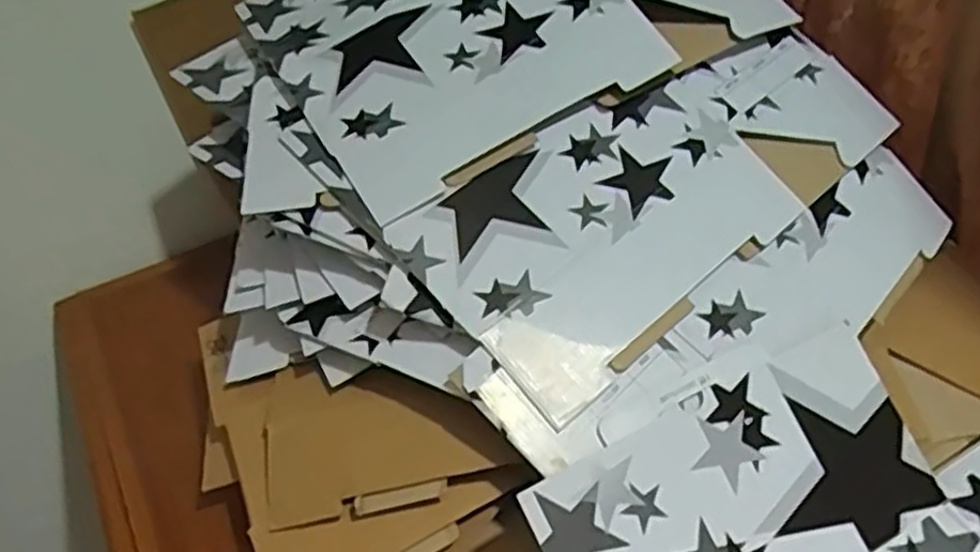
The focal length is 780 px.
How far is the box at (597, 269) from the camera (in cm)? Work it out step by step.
Edge pixels: (469, 334), (718, 111)
Real span ≈ 25.4 cm
Span in pixels = √((718 − 469)² + (334 − 111)²) = 334 px
Distance from the camera = focal length × real span ÷ span in pixels = 780 × 25.4 ÷ 334 = 59.3 cm
